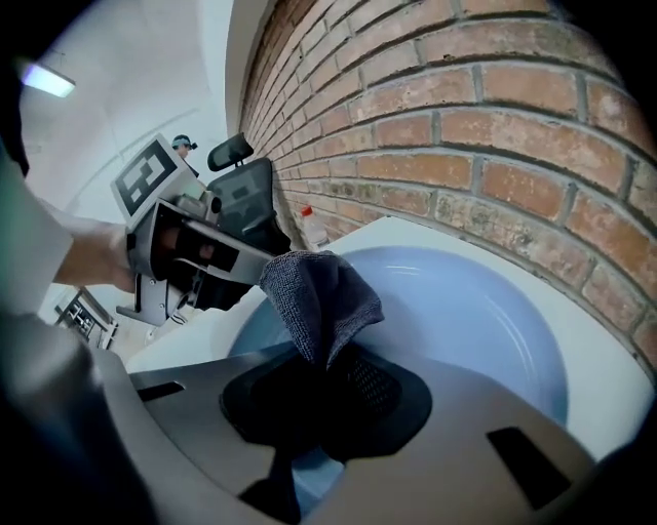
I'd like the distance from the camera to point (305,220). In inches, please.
17.0 inches
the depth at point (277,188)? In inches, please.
38.0 inches
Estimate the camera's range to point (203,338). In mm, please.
165 millimeters
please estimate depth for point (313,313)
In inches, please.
3.4 inches
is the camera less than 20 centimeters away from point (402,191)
no
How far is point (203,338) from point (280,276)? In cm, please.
18.4 centimeters
